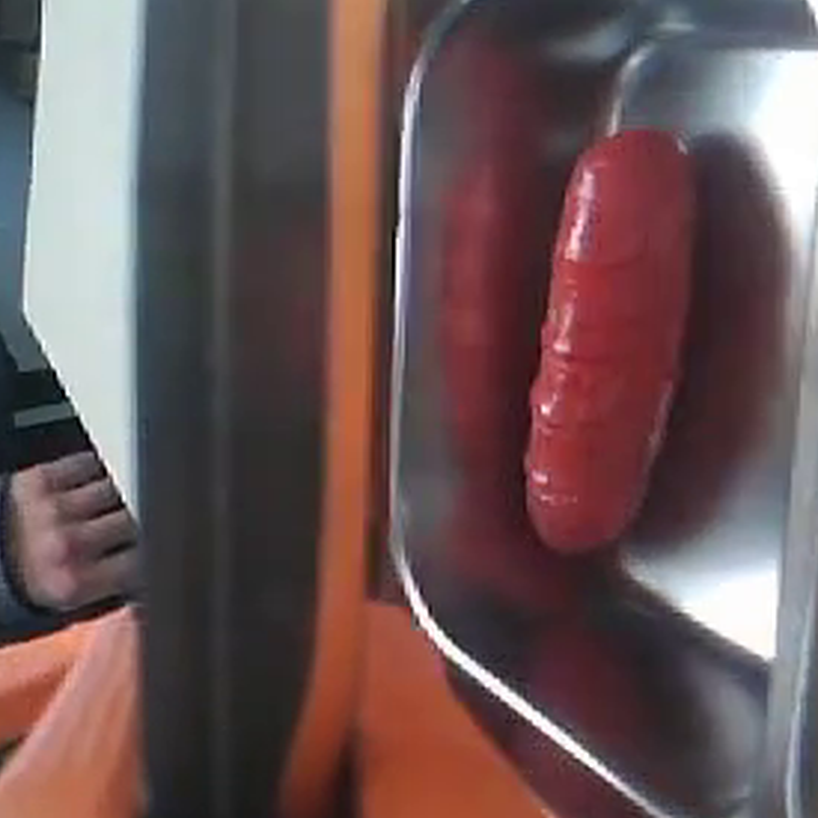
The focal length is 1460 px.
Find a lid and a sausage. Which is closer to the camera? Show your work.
Lid: at (266, 147), depth ≈ 7.7 cm
Sausage: at (623, 242), depth ≈ 29.4 cm
Comparison: 7.7 < 29.4
Closer to the camera: lid
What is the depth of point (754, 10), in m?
0.277
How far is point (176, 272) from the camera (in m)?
0.077
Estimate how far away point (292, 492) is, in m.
0.081
